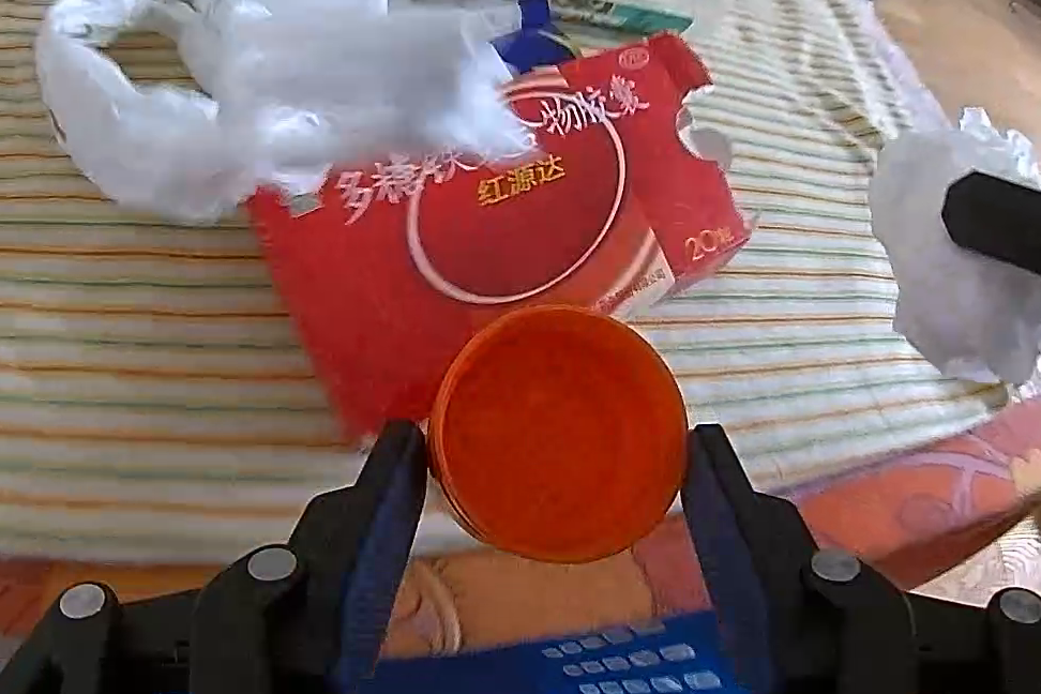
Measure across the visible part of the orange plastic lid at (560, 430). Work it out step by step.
Real size ≈ 4.8 cm
Edges: (524, 558), (596, 310)
Size in pixels = √((596 - 524)² + (558 - 310)²) = 258 px
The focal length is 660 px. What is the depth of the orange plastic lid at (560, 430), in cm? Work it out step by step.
Depth = focal length × real size / size in pixels = 660 × 4.8 / 258 = 12.3 cm
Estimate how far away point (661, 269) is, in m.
0.186
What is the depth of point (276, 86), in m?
0.150
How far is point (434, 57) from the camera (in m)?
0.145
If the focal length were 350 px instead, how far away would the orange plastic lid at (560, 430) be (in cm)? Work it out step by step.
Depth = focal length × real size / size in pixels = 350 × 4.8 / 258 = 6.5 cm
